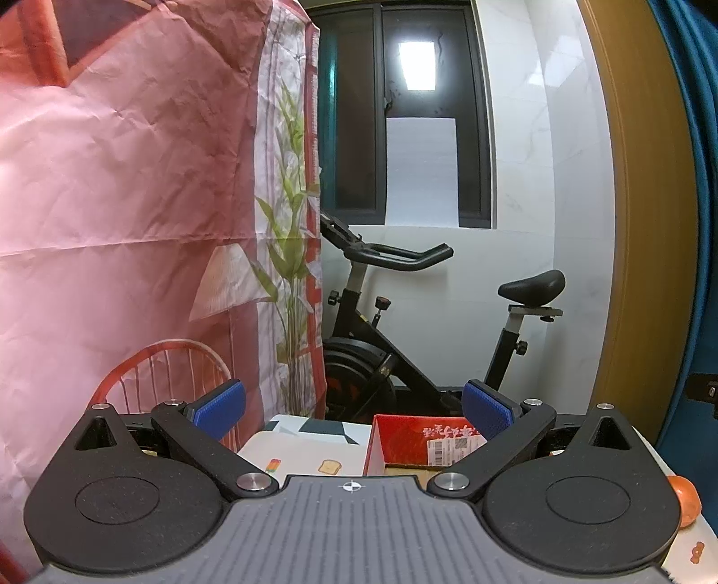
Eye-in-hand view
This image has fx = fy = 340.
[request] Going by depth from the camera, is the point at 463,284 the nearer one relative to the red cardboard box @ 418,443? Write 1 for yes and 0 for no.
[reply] 0
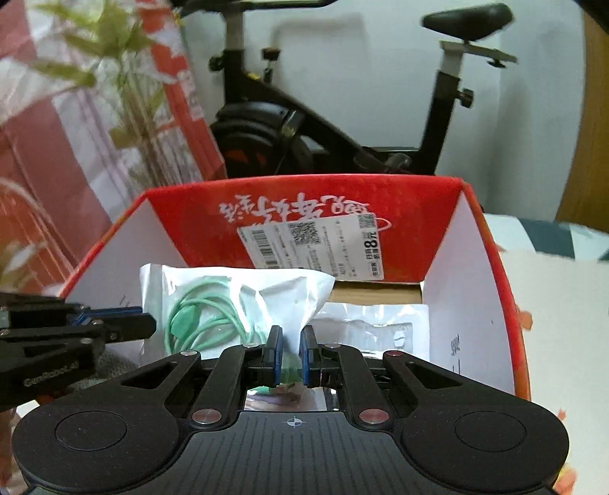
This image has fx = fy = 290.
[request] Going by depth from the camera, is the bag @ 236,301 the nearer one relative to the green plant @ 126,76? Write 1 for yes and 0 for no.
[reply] 1
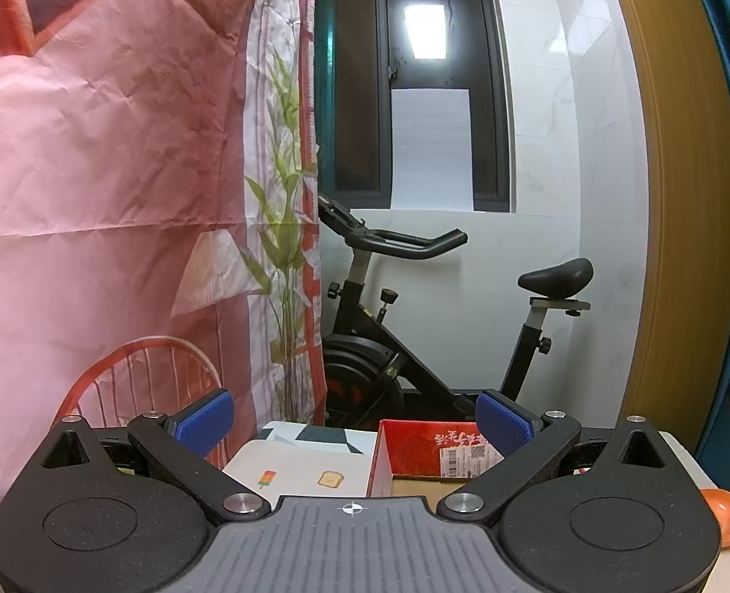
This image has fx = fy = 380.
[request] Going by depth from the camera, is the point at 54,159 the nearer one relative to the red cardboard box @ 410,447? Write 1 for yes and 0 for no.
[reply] 1
